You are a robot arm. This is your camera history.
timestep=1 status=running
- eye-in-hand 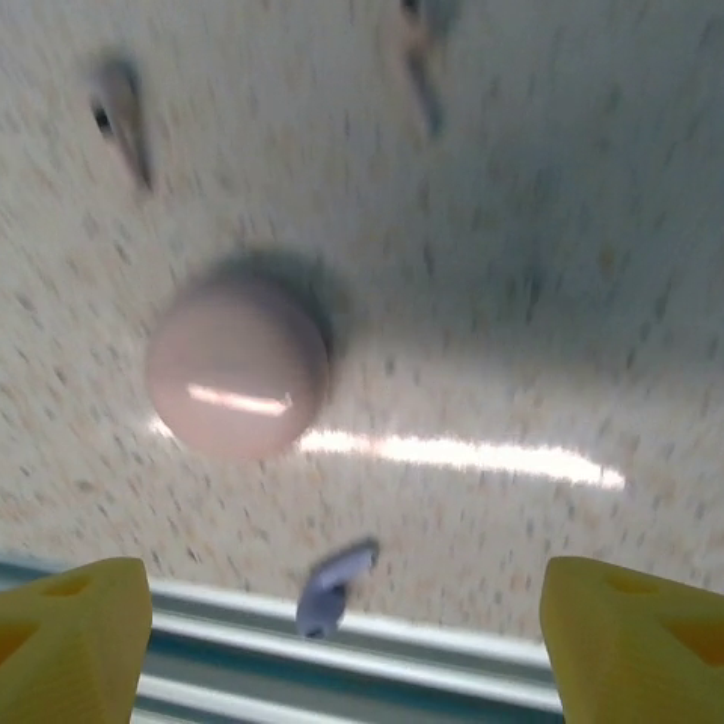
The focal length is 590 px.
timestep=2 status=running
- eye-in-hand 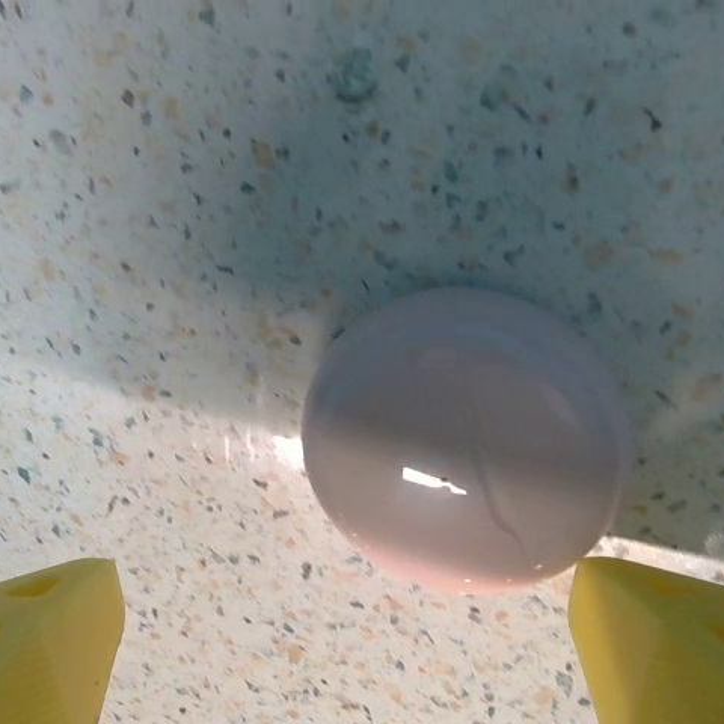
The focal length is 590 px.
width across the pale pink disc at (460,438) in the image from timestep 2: 0.049 metres.
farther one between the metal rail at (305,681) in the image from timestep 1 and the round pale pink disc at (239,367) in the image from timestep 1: The metal rail.
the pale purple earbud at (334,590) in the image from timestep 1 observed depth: 0.176 metres.
